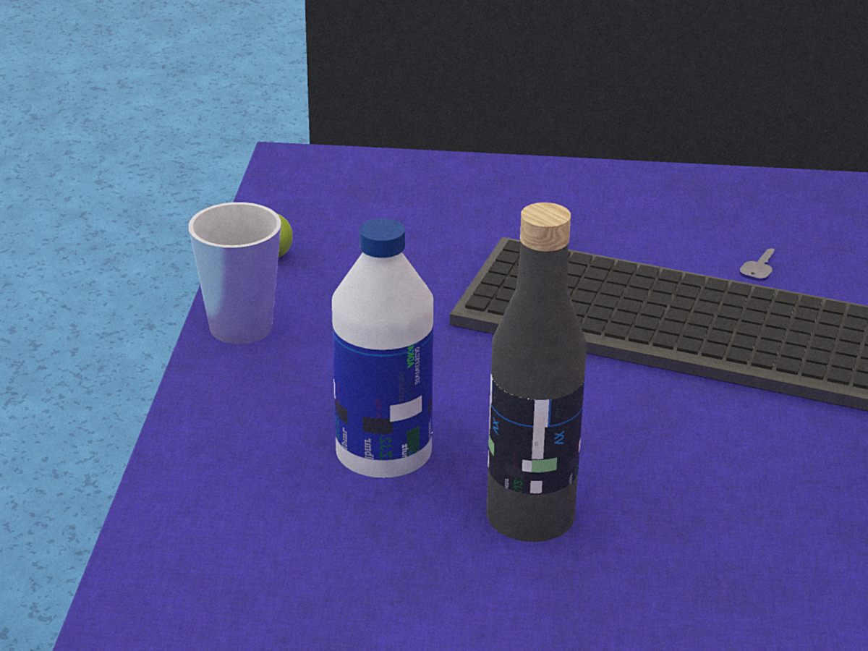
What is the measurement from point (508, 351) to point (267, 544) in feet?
0.69

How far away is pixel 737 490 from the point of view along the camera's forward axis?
118.2 centimetres

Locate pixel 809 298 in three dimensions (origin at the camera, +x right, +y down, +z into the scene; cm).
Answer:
(29.9, -2.2, 136.4)

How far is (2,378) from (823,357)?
144.4 centimetres

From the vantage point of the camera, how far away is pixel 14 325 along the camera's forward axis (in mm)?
2535

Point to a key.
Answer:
(758, 267)

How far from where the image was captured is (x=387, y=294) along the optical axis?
44.20 inches

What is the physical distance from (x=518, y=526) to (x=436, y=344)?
0.795 feet

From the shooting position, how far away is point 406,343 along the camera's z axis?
1.14m

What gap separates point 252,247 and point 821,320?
44.6 cm

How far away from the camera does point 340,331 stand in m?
1.14

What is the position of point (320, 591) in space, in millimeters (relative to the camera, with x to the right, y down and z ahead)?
(-73, 170, 1090)

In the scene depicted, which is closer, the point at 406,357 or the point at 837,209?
the point at 406,357

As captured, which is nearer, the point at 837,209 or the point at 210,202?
the point at 837,209

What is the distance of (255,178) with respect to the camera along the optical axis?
1563mm

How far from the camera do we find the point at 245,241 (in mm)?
1342

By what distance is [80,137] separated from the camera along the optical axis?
10.032 ft
